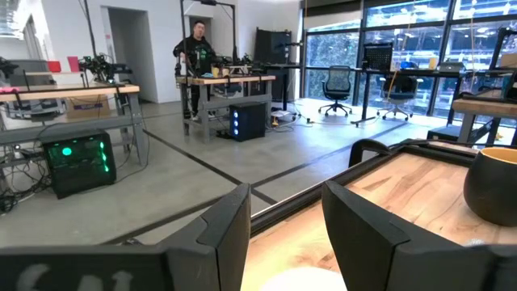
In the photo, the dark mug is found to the right of the gripper.
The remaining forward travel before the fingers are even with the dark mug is twenty-six centimetres.
